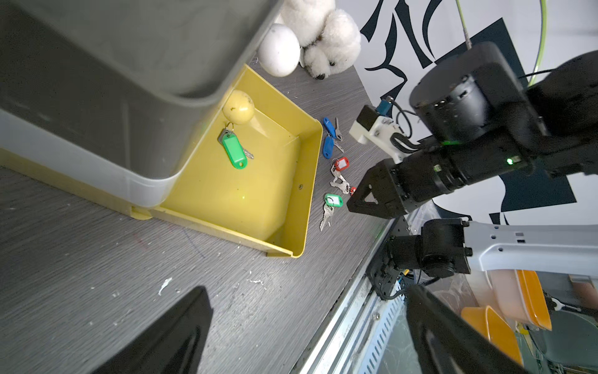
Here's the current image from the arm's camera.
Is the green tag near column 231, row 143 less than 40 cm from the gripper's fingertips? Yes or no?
yes
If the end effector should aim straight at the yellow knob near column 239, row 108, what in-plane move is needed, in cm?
left by 8.6 cm, up by 4.2 cm
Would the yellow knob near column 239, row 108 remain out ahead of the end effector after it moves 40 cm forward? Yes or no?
no
